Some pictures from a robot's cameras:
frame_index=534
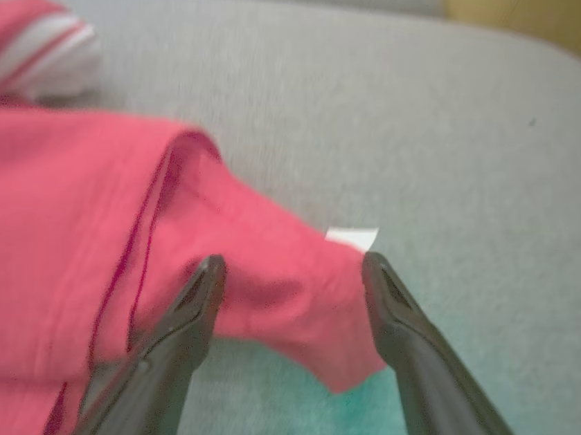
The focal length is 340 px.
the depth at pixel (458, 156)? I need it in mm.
It's about 204 millimetres away.

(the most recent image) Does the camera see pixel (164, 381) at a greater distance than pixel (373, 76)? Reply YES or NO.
NO

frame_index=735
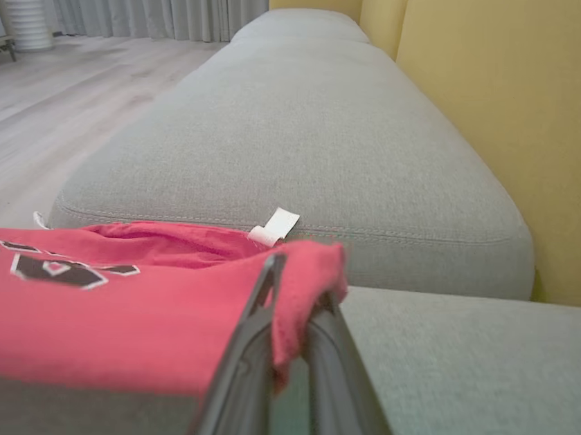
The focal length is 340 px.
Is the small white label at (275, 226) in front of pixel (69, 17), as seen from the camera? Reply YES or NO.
YES

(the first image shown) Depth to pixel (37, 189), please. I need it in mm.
About 122 millimetres from the camera.

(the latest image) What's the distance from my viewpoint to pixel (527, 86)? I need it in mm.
460 millimetres, roughly.

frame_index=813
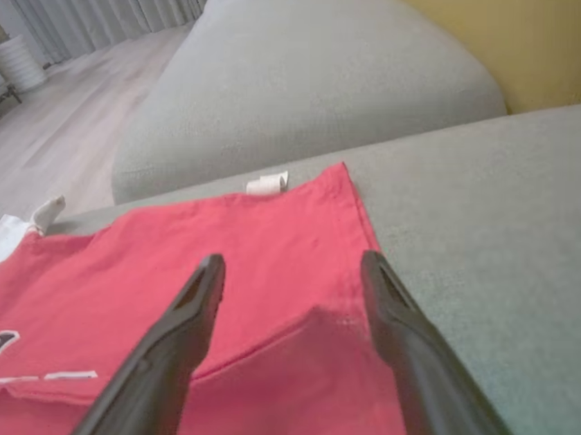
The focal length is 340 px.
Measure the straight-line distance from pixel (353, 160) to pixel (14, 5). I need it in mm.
Around 4128 millimetres, point to point.

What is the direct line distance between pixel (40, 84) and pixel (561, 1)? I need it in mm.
I get 3487 millimetres.

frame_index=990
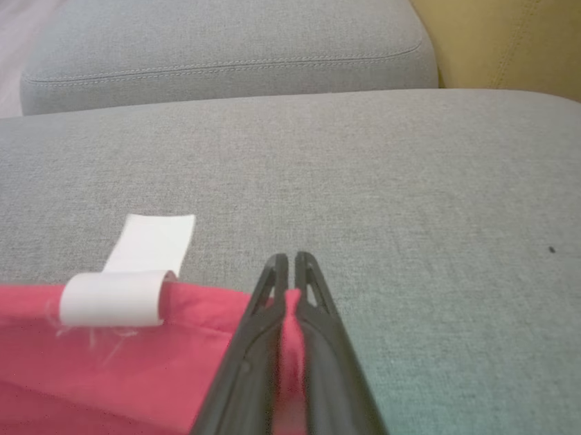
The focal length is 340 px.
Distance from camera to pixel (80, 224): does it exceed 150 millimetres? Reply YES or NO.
YES

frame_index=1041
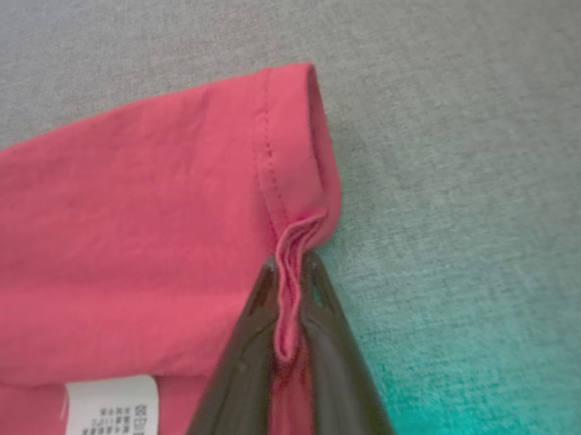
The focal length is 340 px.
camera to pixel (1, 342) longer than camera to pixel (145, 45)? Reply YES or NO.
NO

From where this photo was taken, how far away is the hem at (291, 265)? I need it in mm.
90 millimetres, roughly.

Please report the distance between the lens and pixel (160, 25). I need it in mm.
It's roughly 157 millimetres from the lens.

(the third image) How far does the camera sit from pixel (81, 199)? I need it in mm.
Around 1146 millimetres.

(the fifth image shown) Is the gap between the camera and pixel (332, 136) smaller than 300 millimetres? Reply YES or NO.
YES

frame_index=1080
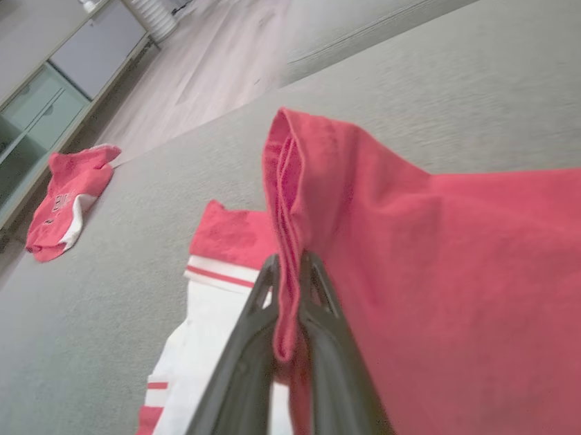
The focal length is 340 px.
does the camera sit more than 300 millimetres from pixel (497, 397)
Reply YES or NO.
NO

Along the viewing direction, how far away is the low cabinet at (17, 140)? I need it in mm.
Somewhere near 1842 millimetres.

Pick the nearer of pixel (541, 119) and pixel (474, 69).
Pixel (541, 119) sits closer.

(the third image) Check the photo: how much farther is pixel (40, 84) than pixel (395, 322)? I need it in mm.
Pixel (40, 84) is farther by 2713 millimetres.

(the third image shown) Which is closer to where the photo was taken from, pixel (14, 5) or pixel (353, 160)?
Closer: pixel (353, 160)

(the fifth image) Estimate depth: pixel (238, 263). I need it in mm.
It's roughly 97 millimetres from the lens.

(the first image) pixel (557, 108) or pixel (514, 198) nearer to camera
Pixel (514, 198) sits closer.

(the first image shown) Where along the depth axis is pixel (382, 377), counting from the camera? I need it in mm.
Estimated at 128 millimetres.

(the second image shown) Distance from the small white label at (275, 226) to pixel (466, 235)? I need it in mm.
Around 191 millimetres, point to point.

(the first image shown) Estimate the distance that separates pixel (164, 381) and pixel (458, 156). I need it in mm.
198 millimetres

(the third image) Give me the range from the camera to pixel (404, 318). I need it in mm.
Pixel (404, 318) sits about 80 millimetres away.

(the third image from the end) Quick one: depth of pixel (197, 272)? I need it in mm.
It's 174 millimetres away.

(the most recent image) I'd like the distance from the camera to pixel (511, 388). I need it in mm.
Maybe 109 millimetres.

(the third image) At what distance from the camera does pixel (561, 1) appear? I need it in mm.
About 357 millimetres from the camera.

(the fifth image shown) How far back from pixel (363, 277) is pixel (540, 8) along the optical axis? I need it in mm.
Estimated 37 millimetres.

